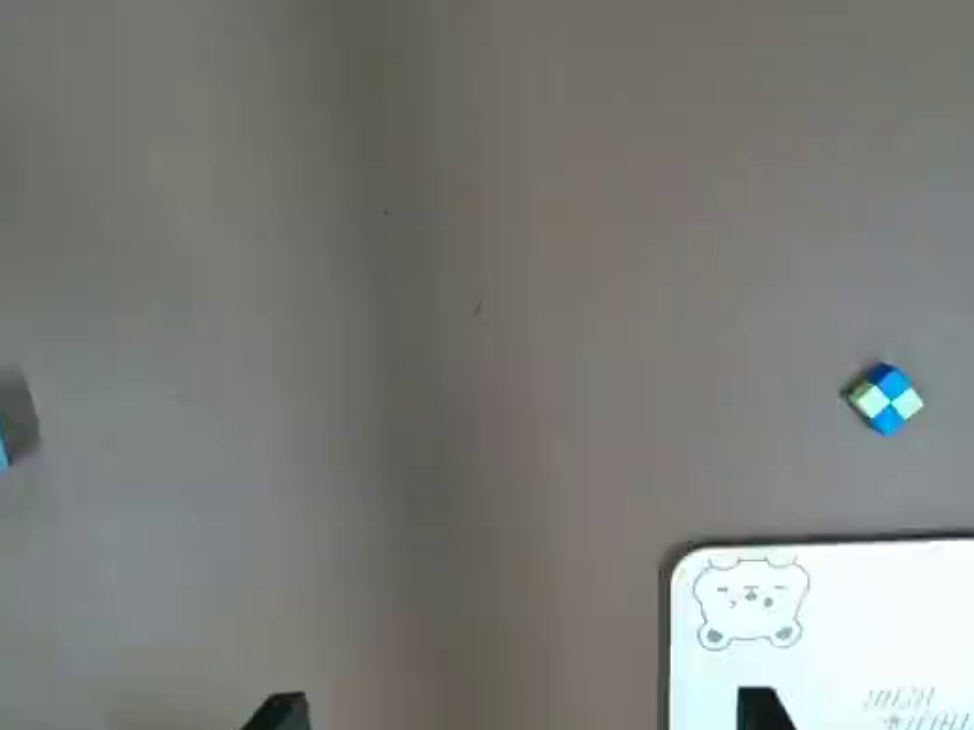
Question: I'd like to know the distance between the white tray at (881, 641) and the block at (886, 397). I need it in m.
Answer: 0.22m

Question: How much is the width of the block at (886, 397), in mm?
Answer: 50mm

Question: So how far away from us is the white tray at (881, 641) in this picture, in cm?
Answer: 64cm

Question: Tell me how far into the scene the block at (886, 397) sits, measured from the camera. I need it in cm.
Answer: 57cm

